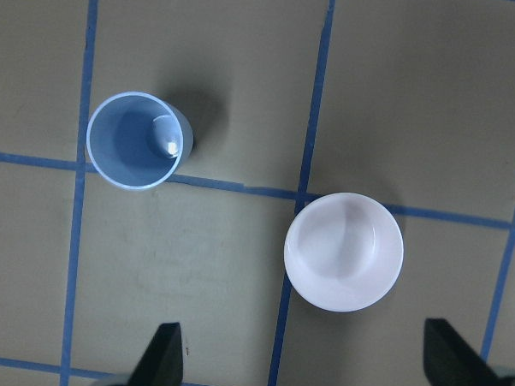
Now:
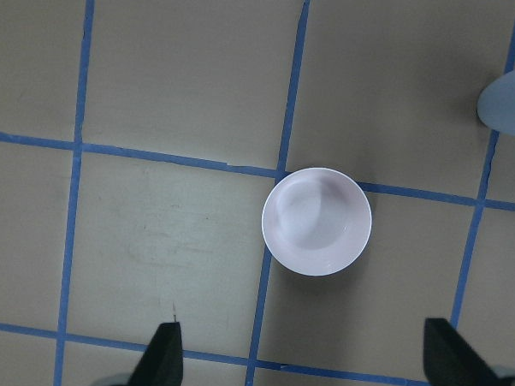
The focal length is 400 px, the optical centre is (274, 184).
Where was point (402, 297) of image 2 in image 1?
hidden
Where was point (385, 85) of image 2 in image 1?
[415, 100]
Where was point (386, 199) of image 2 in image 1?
[415, 222]
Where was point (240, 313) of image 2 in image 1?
[257, 345]
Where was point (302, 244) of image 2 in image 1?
[325, 273]
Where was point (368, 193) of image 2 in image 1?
[396, 217]
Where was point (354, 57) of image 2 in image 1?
[382, 71]
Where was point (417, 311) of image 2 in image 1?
hidden
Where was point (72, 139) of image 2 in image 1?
[74, 159]
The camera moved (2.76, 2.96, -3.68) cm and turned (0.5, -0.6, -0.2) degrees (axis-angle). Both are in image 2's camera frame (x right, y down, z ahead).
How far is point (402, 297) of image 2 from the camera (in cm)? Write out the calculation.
In image 1: hidden, so can't triangulate
Estimated depth ≈ 49.5 cm
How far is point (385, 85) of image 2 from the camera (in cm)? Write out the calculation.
In image 1: (415, 100)
Lens distortion: small
Corrected for the turn = (415, 100) rotated by (-0.5, 0.6, 0.2) degrees = (420, 104)
Disparity in x = 420 - 385 = 35 px
Pixels from centre = 420 - 274 = 146 px
Depth = (focal length · move right - pixels from centre · move ahead) / disparity = (400 · 2.76 - 146 · (-3.68)) / 35 = (1104 - (-537.28)) / 35 = 1641.28 / 35 = 46.9 cm
